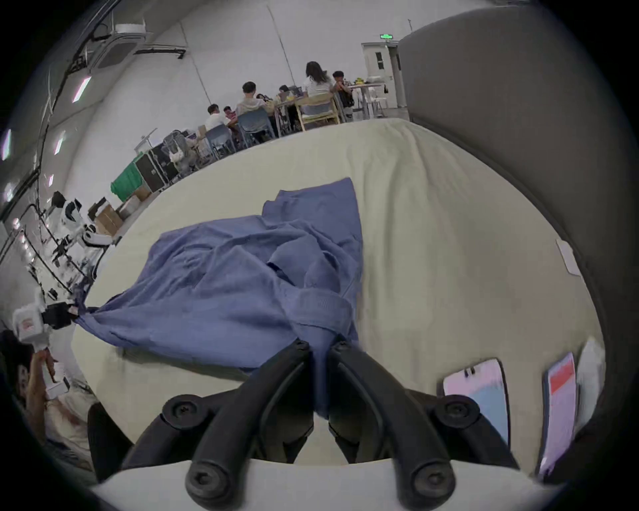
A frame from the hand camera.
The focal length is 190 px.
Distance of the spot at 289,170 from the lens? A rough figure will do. roughly 57cm
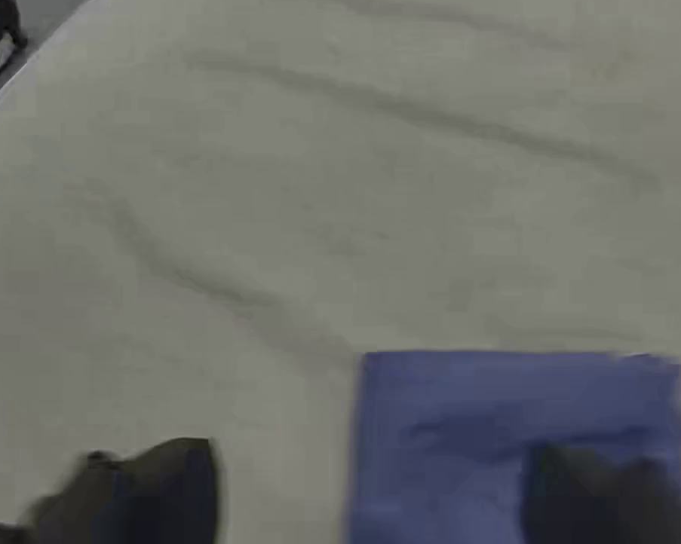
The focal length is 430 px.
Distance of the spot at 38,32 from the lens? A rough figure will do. roughly 167cm
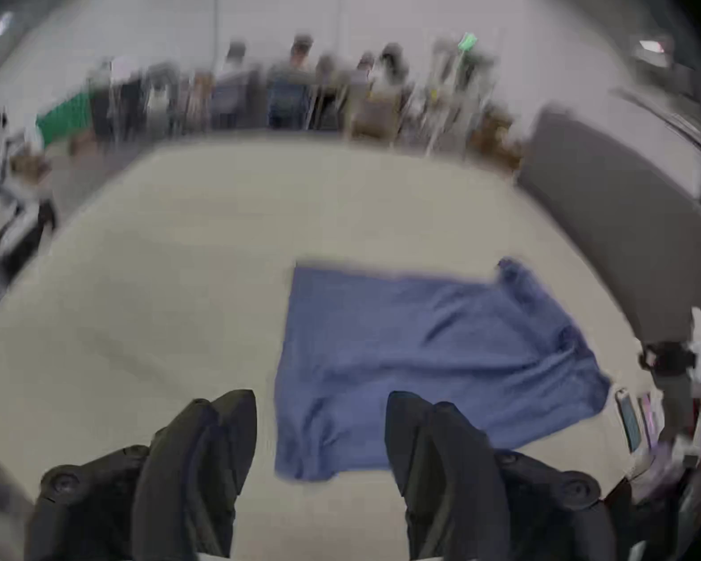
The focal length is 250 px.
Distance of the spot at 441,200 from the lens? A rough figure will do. roughly 86cm
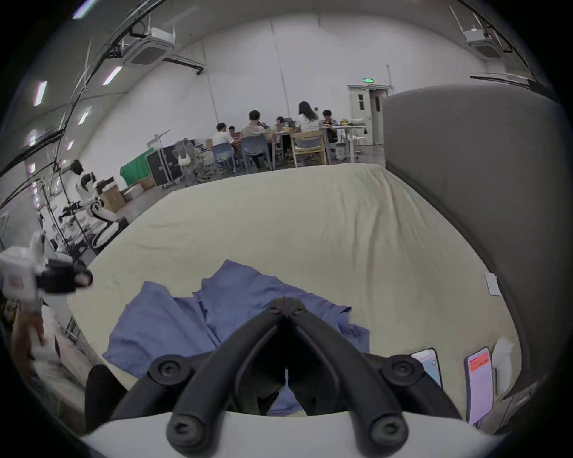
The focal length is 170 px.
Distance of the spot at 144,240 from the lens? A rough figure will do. roughly 70cm
